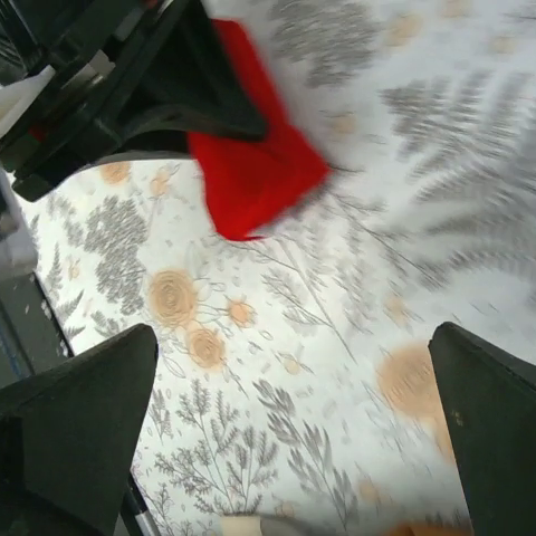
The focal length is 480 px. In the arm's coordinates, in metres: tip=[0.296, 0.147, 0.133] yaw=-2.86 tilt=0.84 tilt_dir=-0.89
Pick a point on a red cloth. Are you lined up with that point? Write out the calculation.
Red cloth: at (260, 175)
Where the gripper would land if lowered vertically: (394, 278)
Error right in the image ≈ -0.063 m
Error up in the image ≈ 0.057 m
Image right, in the arm's axes = (cos(yaw), sin(yaw)) = (cos(-2.86), sin(-2.86)) = (-0.961, -0.278)
Image up, in the arm's axes = (-sin(yaw), cos(yaw)) = (0.278, -0.961)
Move = error right × image right + error up × image up = -0.063 × (-0.961, -0.278) + 0.057 × (0.278, -0.961) = (0.076, -0.037) m
Target = tip + move = (0.296, 0.147) + (0.076, -0.037) = (0.372, 0.110) m
Distance to move = √(0.076² + (-0.037)²) = 0.085 m
Lined up (within 0.02 m)? 0.085 ≥ 0.02, so no
